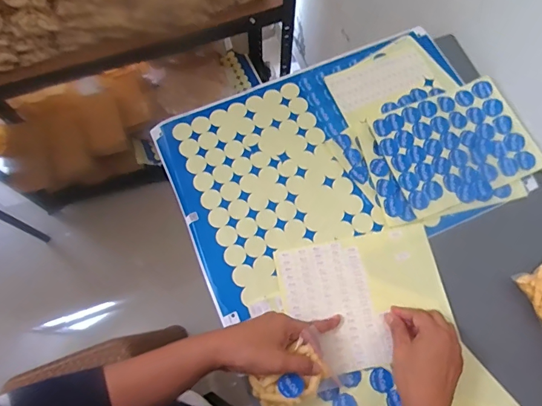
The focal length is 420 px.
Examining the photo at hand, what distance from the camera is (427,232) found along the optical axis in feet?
1.879

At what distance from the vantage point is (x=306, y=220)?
0.577m

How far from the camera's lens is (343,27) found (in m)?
1.069

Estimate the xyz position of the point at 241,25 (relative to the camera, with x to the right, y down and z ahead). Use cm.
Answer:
(-7.1, -43.2, 101.4)

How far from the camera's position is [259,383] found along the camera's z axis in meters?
0.477

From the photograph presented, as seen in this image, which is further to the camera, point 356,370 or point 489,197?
point 489,197

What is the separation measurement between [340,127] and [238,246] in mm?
238

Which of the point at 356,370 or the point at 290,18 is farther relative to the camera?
the point at 290,18

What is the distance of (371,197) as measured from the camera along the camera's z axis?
1.924 ft

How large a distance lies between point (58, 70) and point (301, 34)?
832mm

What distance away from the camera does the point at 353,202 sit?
1.924ft

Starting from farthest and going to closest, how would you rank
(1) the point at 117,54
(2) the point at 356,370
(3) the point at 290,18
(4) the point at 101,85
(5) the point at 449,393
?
(4) the point at 101,85, (3) the point at 290,18, (1) the point at 117,54, (2) the point at 356,370, (5) the point at 449,393

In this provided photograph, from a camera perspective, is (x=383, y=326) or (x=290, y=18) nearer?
(x=383, y=326)

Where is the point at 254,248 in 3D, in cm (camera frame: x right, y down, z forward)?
(-2.3, 6.2, 56.4)

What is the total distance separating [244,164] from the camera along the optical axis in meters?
0.608

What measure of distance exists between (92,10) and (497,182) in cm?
81.4

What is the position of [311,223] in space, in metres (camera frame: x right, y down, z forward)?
(0.056, 0.028, 0.576)

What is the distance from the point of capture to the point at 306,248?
1.839 ft

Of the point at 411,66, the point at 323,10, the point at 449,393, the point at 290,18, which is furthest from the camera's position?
the point at 323,10

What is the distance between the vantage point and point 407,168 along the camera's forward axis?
0.591 m

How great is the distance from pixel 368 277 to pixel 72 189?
1.106 metres

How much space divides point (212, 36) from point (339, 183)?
588 mm

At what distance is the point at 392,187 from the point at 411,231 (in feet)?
0.223
